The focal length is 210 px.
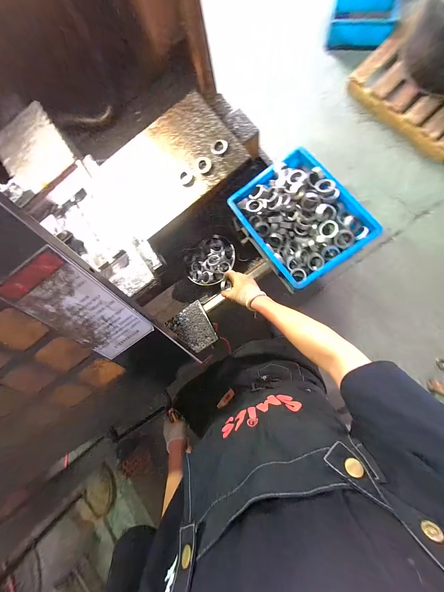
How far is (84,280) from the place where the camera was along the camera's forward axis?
267mm

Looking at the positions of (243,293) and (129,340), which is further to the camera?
(243,293)

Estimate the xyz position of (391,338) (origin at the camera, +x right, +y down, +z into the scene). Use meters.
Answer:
(1.048, 0.265, 1.327)

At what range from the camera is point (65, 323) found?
0.936ft

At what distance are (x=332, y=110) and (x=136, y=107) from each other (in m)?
1.508

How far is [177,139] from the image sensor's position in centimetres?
67.8

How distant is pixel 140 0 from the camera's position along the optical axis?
22.07 inches

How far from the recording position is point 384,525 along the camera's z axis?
0.547 ft

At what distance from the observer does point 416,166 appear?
1250mm

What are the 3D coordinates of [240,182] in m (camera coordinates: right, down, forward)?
(0.063, -0.379, 0.715)

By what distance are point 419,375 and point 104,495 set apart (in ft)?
6.957

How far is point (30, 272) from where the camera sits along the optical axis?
243 mm

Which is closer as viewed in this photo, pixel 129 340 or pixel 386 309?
pixel 129 340

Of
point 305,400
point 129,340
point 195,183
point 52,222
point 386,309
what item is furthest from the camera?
point 386,309

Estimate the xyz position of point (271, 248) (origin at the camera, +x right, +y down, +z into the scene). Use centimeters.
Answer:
(14.7, -14.1, 64.0)

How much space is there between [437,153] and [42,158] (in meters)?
1.903

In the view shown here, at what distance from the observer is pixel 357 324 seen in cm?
142.6

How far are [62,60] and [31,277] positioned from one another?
93.1cm

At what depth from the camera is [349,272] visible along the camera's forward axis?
4.198ft

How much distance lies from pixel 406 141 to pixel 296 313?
1.505 metres

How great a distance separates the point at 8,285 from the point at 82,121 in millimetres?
890

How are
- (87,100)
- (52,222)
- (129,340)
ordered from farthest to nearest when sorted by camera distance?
1. (87,100)
2. (52,222)
3. (129,340)

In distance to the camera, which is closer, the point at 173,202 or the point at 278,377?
the point at 278,377
